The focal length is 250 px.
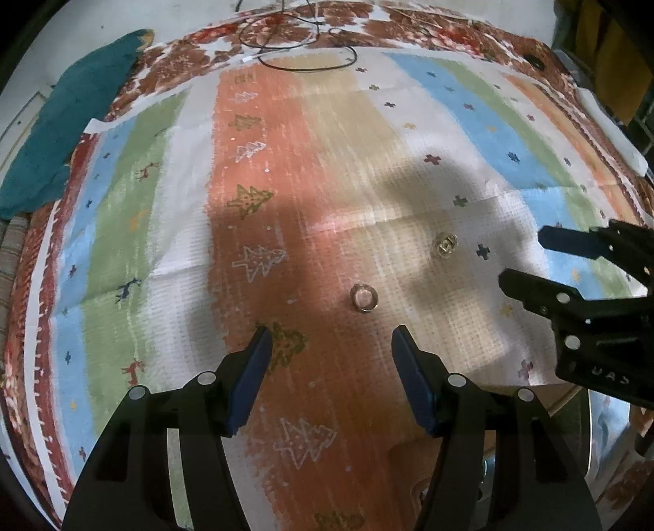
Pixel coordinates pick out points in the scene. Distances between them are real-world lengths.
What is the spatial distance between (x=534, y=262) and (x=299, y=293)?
0.748 ft

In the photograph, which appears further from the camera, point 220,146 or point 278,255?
point 220,146

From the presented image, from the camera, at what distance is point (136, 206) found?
0.218 meters

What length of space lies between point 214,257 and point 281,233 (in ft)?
0.196

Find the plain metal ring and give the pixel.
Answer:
(364,298)

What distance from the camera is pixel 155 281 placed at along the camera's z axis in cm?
18.3

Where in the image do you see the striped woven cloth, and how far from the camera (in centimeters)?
[327, 172], 22.7 centimeters

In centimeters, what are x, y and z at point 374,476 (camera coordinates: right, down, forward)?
(3.0, 14.3, 12.8)

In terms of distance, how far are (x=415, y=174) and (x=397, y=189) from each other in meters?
0.030

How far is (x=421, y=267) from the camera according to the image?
0.629 ft

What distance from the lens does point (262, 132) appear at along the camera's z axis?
25.1cm

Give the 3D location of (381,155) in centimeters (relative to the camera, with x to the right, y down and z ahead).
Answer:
(5.1, -11.7, 23.6)

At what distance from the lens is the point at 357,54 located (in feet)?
1.145

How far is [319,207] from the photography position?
0.211 metres

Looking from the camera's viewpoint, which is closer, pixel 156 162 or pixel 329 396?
pixel 329 396

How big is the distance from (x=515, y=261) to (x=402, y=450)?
191mm

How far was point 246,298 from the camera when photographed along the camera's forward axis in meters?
0.179

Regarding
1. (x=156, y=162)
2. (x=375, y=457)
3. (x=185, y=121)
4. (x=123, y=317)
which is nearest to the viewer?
(x=375, y=457)

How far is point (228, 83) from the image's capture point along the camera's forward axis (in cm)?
30.7
